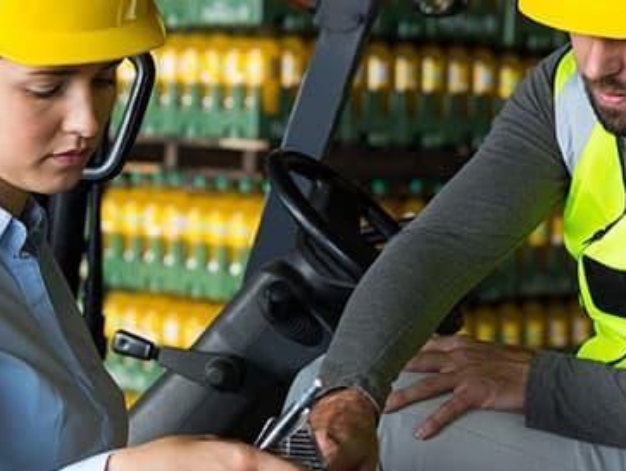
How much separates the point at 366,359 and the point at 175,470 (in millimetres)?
1105

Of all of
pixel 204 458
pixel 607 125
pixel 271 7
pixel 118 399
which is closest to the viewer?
pixel 204 458

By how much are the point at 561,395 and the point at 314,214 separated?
0.65 meters

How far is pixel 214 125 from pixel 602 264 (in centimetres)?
383

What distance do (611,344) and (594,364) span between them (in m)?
0.10

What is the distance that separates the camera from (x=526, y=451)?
2.70 metres

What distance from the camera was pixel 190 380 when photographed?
318 centimetres

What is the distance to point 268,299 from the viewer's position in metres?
3.19

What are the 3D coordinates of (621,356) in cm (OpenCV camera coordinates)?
(46, 18, 274)

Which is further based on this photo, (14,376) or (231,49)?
(231,49)

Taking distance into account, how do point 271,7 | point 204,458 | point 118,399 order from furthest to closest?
point 271,7
point 118,399
point 204,458

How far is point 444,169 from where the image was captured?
6.68 meters

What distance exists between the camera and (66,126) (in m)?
1.87

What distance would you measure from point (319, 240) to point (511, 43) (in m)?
3.95

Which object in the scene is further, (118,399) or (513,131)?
(513,131)

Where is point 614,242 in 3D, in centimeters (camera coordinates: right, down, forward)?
(43, 1, 262)

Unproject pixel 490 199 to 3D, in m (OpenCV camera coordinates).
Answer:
(0.28, -0.06, 2.94)

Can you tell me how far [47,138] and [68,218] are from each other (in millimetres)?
1420

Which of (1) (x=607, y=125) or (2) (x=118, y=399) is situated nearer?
(2) (x=118, y=399)

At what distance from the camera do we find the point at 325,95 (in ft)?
11.7

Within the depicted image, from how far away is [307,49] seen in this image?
638 centimetres

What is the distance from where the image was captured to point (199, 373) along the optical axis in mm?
3160

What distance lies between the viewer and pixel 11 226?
197 centimetres
